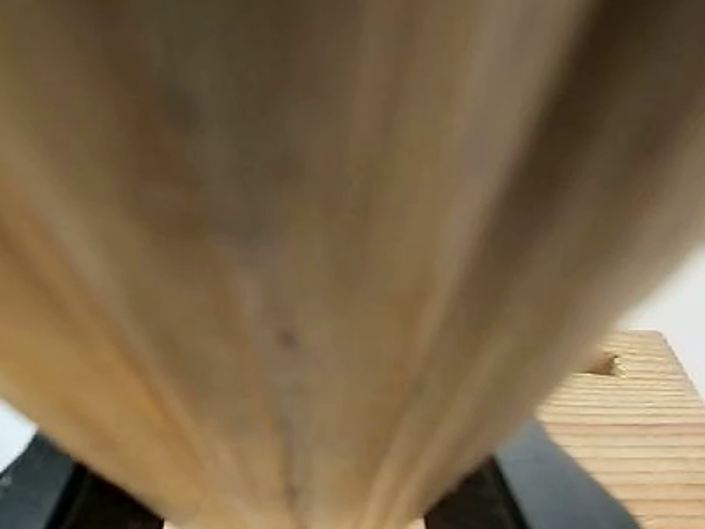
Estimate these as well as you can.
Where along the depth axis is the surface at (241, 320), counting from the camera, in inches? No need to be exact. 2 in
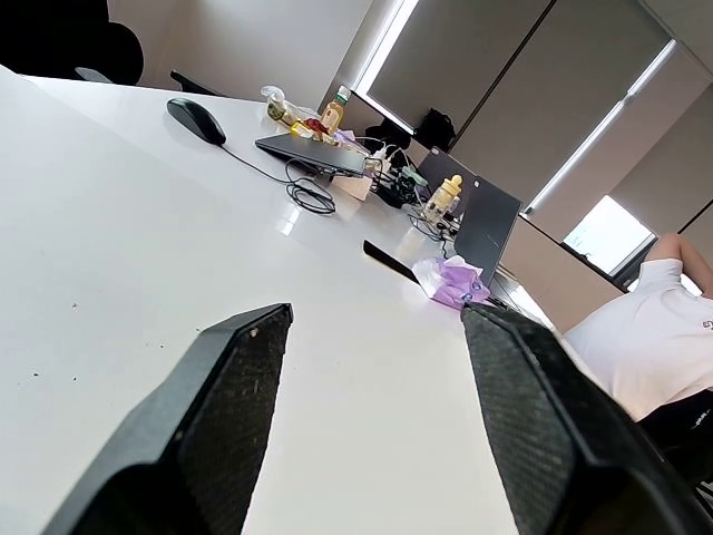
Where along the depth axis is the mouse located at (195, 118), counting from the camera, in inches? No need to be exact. 22 in
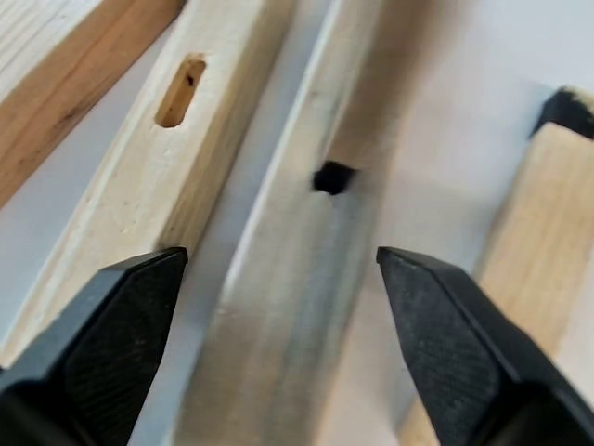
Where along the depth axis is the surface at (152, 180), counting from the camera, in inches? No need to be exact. 4 in
